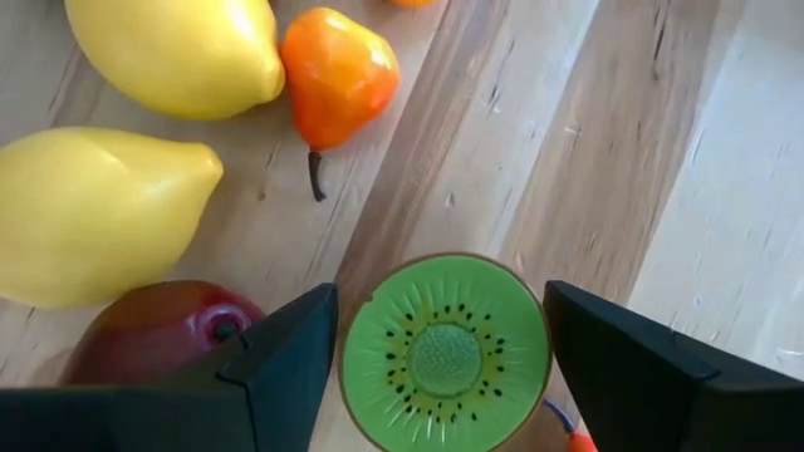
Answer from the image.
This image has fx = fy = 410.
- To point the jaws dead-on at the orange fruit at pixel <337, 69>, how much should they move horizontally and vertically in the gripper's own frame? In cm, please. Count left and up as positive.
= 2.8, 5.6
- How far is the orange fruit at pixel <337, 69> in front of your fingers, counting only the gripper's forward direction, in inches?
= 0.4
